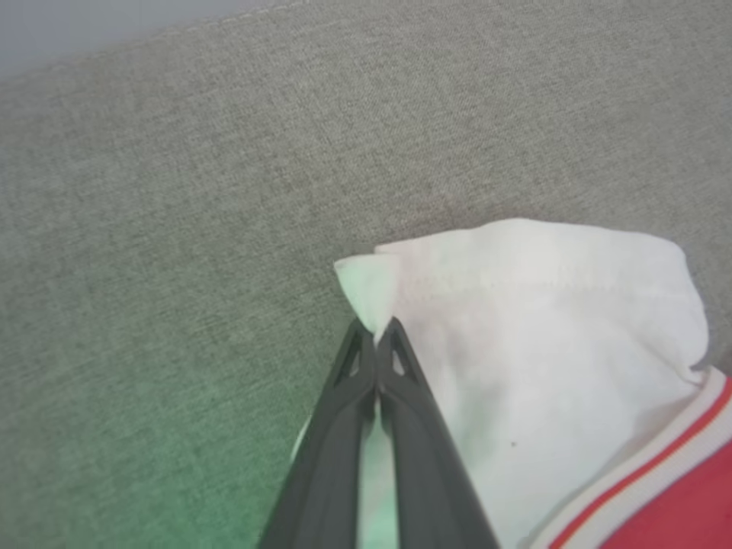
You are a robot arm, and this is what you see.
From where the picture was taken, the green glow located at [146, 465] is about 10.5 cm away.
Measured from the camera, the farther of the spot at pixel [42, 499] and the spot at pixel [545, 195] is the spot at pixel [545, 195].
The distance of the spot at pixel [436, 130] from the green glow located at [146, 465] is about 13.8 cm.
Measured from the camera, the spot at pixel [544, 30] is 14.2 cm away.
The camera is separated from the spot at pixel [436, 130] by 13.2 cm.
